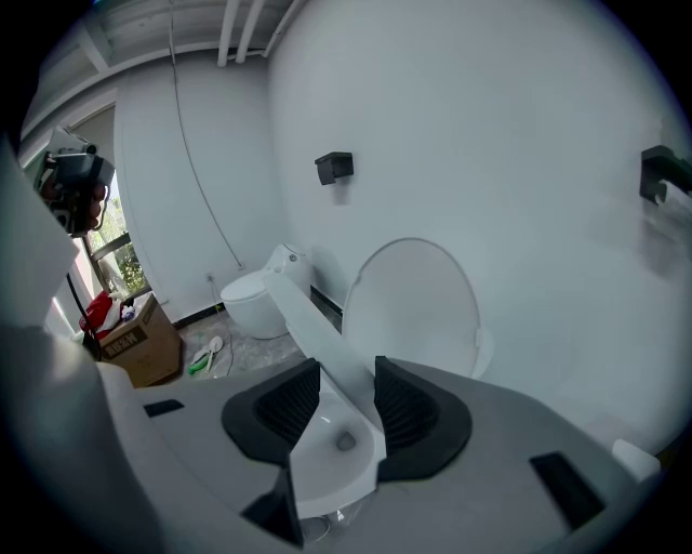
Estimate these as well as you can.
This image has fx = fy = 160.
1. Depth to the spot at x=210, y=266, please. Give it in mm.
Maybe 1299 mm.
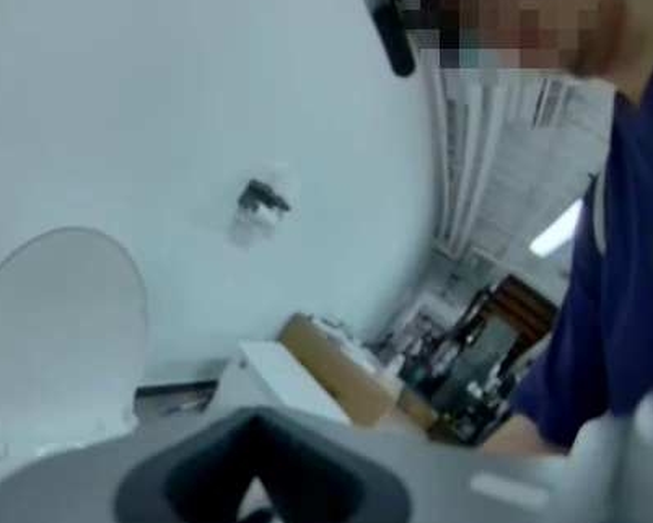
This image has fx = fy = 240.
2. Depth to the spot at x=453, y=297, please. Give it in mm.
Maybe 5123 mm.
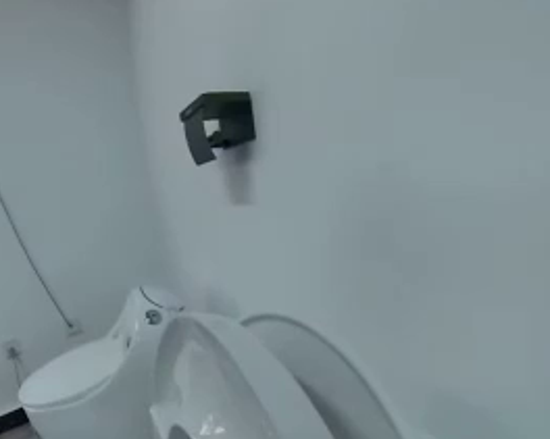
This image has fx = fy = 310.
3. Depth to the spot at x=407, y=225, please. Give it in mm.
Maybe 395 mm.
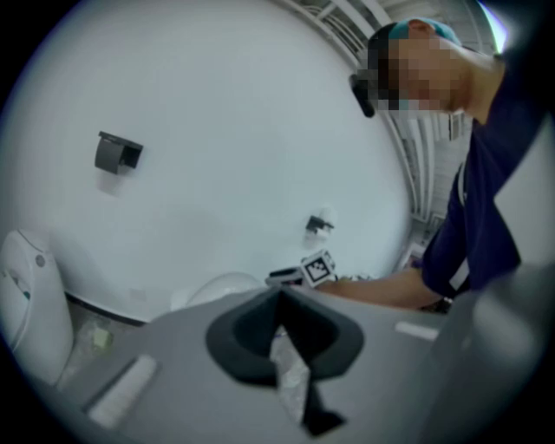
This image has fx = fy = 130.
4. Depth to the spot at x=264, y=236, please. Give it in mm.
Maybe 717 mm.
